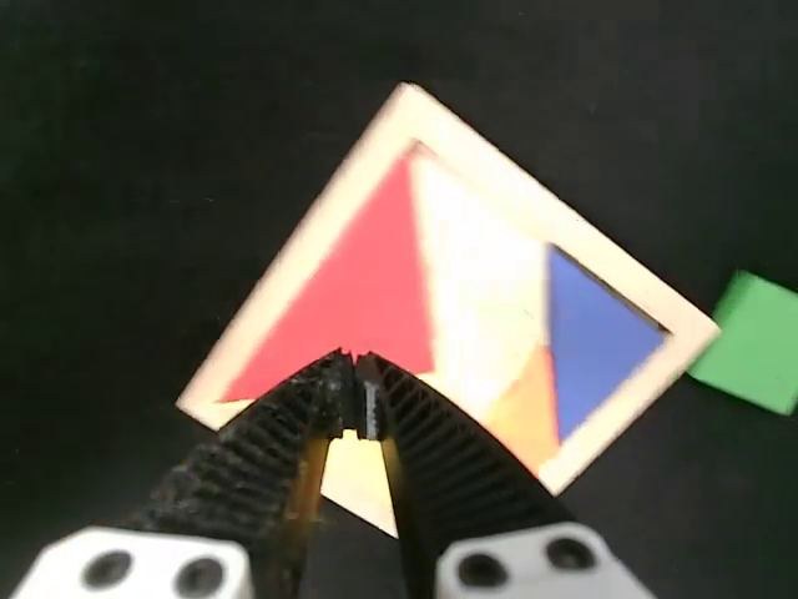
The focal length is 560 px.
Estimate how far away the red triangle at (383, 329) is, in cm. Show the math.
True span ≈ 4.8 cm
Endpoints: (312, 277), (432, 365)
Apparent span = √((432 - 312)² + (365 - 277)²) = 149 px
Depth = focal length · true span / apparent span = 560 · 4.8 / 149 = 18.0 cm
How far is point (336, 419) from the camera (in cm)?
11.9
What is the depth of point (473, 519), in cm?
8.3
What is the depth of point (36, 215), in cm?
17.1
